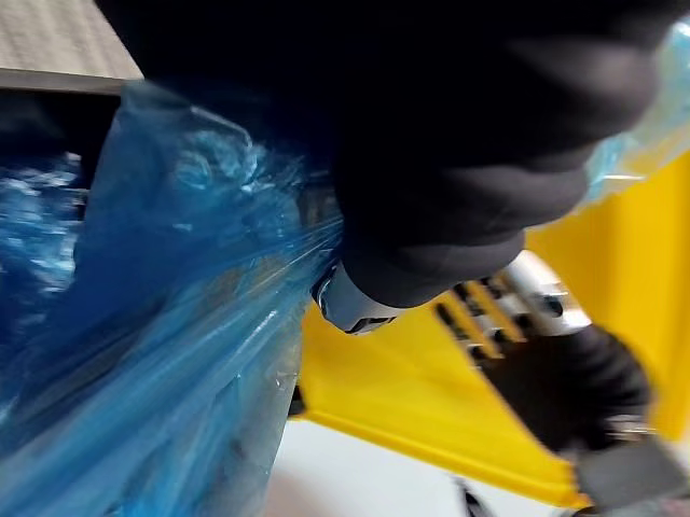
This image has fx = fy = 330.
real distance the point at 68,462 to the point at 189,344: 5.4 cm.
the point at 73,414 camera depth: 10.5 cm.
distance from camera to the point at 189,344: 10.1 cm.
spatial distance the point at 105,490 to the point at 73,414: 2.8 cm.
viewer distance to the point at 647,35: 4.0 cm.
point-to-point distance the point at 647,35–the point at 609,353: 13.9 cm.
